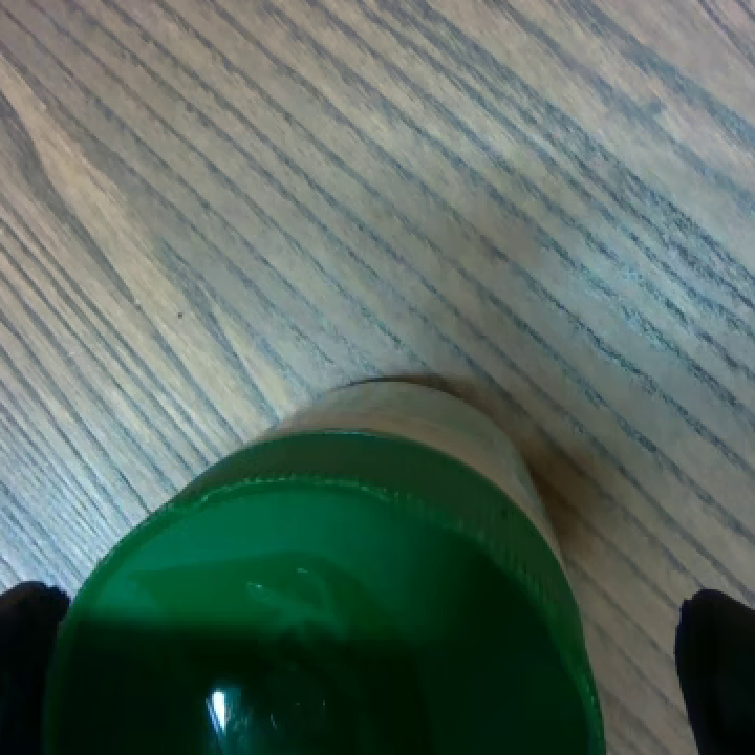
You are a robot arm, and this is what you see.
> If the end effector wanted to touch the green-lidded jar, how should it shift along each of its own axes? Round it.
Approximately 0.01 m to the left, 0.02 m up and 0.02 m back.
